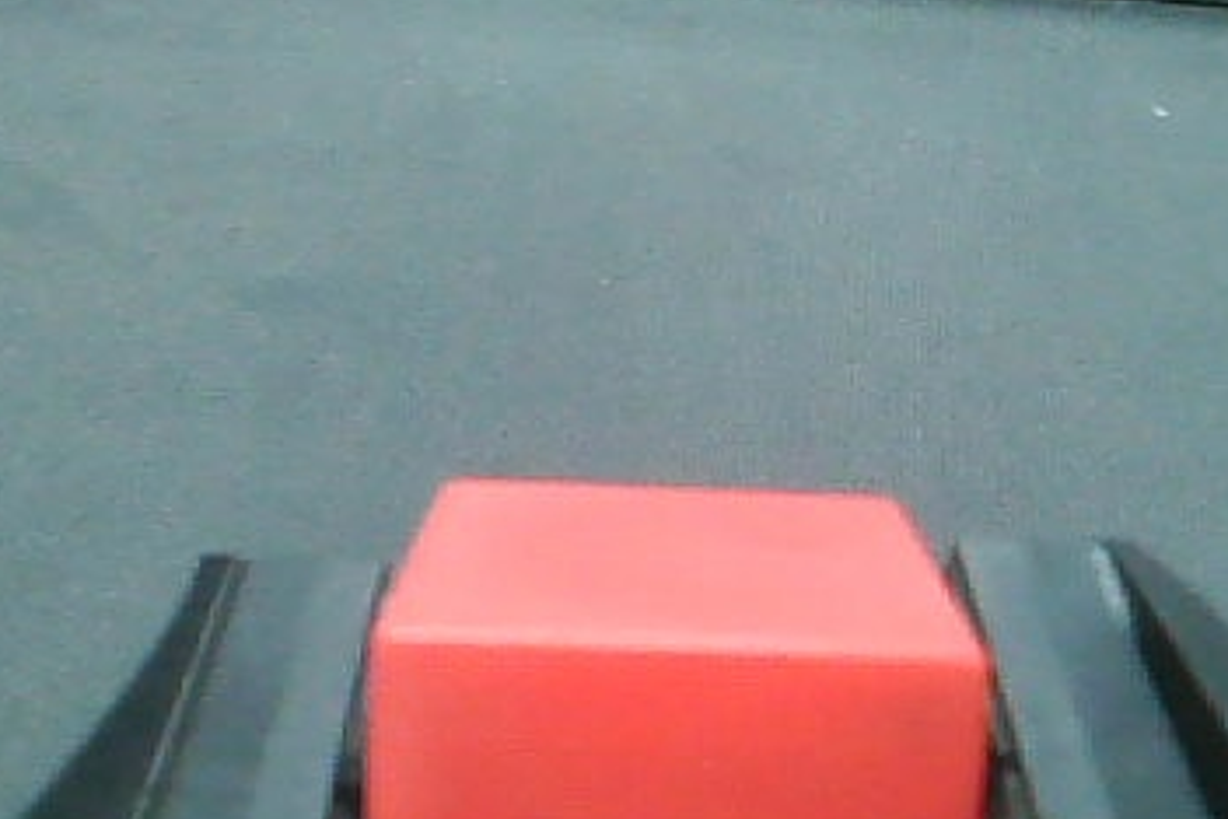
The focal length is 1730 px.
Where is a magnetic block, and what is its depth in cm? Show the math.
Position in the image: (683, 722)
Edge pixels: (369, 785), (984, 785)
Span in the image = 984 - 369 = 615 px
True span ≈ 3.2 cm
Depth = focal length * true span / span in the image = 1730 * 3.2 / 615 = 9.0 cm
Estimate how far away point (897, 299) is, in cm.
71.0
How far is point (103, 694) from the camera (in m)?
0.487
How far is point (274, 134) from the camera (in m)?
0.831
